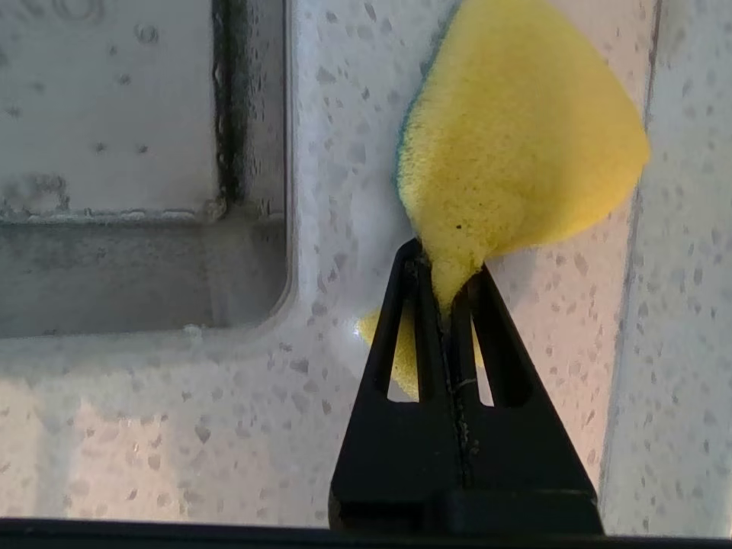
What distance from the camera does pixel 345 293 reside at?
0.12 m

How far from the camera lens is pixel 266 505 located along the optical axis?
124 millimetres

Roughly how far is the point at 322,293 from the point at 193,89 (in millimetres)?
221

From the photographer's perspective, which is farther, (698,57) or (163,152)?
(163,152)

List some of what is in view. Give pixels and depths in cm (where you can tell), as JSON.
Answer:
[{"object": "sponge", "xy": [519, 145]}, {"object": "speckled desk", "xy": [130, 441], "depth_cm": 11.5}]

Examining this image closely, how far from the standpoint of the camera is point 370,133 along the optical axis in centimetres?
12.0

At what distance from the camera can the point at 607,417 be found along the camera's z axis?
0.15 meters

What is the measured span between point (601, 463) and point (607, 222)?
7.8 centimetres

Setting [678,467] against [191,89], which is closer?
[678,467]

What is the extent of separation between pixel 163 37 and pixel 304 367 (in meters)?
0.25

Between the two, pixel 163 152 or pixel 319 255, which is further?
pixel 163 152

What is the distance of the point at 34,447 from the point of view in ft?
0.36

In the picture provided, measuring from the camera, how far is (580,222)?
12.8cm

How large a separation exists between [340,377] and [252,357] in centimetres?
2.2

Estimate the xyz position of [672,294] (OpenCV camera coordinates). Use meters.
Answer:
(0.085, 0.006, 0.132)

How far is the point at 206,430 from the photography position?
0.390ft

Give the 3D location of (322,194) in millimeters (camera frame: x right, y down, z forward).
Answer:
(-10, -19, 119)

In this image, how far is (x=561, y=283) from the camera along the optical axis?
5.48 inches
